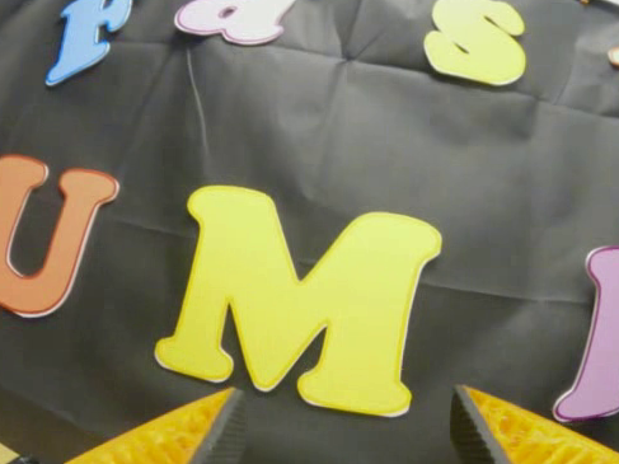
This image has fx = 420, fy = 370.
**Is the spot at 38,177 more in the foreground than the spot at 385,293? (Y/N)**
N

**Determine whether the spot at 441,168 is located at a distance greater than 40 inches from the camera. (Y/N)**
N

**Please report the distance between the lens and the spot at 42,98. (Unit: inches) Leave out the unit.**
26.6

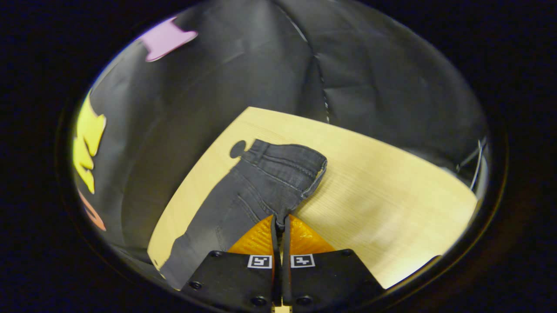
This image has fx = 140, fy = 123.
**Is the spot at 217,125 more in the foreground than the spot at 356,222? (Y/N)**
N

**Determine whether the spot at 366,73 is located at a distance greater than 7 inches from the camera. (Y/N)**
Y

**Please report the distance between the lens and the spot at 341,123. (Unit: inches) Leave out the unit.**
30.1

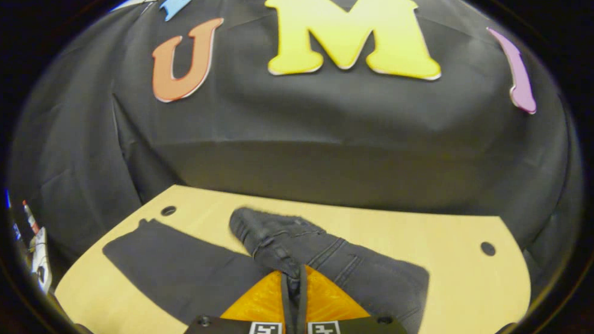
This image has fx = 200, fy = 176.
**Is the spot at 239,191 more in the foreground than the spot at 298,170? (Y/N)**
N

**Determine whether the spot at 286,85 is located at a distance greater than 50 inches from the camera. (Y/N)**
N

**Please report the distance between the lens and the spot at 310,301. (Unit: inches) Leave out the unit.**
3.2

